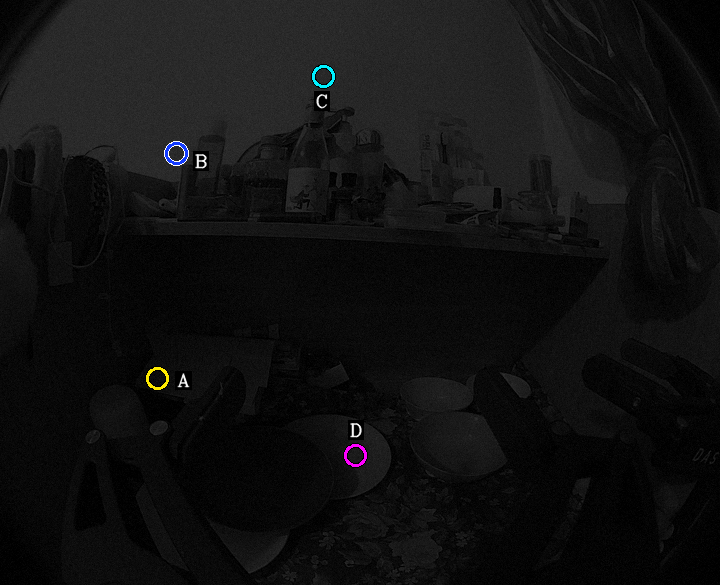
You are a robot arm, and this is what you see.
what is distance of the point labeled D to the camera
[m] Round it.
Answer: 0.38m
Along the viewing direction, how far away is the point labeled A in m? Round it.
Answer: 0.32m
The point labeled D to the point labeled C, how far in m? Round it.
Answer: 0.71m
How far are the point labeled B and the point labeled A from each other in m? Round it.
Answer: 0.45m
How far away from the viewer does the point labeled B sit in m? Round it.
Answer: 0.44m
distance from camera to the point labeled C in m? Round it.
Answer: 0.44m
